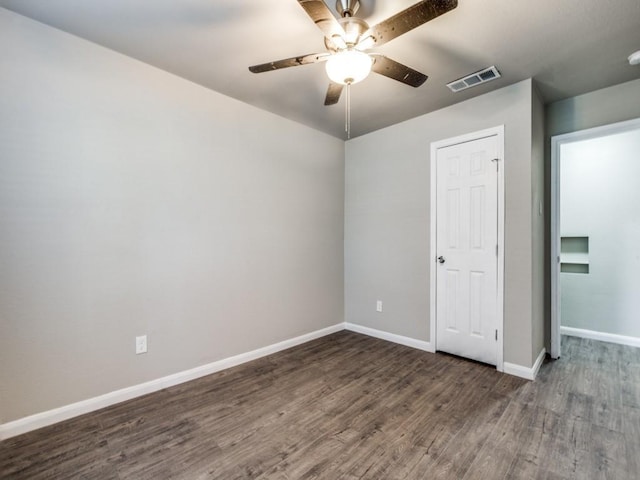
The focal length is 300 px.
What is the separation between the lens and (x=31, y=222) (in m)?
1.88

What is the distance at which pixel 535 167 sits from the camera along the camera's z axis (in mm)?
2689

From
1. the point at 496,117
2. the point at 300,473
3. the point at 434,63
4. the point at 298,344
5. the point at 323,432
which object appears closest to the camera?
the point at 300,473

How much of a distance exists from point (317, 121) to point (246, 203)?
1.31 metres

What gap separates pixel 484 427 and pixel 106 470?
2.23m

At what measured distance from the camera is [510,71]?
2.39m

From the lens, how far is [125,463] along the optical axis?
5.32 ft

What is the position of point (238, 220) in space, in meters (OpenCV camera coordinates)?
(-0.80, -0.19, 2.91)

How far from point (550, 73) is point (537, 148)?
631 millimetres

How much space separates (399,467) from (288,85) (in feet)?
9.40

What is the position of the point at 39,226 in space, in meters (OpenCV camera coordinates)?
(-1.81, -0.09, 1.91)

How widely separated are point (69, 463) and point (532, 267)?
3.51 m

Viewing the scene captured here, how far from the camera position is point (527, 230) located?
2.56 m

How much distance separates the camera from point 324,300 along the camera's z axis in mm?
3781

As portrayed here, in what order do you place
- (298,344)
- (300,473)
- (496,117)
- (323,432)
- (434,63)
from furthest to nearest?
(298,344), (496,117), (434,63), (323,432), (300,473)

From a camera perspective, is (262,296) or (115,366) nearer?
(115,366)

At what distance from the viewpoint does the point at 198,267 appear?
2.62 m

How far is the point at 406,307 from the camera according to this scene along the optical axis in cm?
343

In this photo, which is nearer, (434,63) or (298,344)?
(434,63)

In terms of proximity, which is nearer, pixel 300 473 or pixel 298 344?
pixel 300 473

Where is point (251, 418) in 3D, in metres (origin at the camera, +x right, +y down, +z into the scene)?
(-0.47, 1.23, 2.04)

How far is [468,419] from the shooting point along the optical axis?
2008 mm

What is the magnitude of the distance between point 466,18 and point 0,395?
12.0 ft
